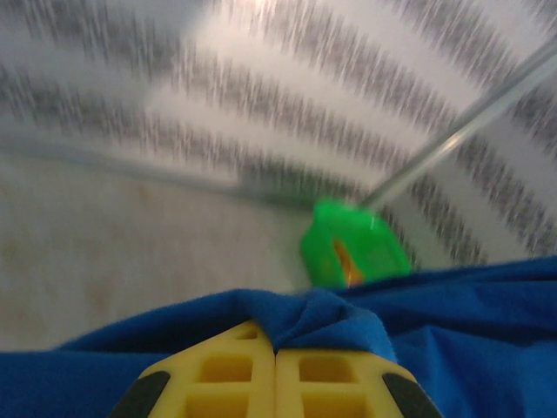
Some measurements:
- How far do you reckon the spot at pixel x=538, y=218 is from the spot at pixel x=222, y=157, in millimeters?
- approx 622 millimeters
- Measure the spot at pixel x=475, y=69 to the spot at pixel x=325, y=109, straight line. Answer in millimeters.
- Around 314 millimeters.
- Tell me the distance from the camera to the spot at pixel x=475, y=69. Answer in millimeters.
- The camera is 666 millimeters from the spot at pixel x=475, y=69.
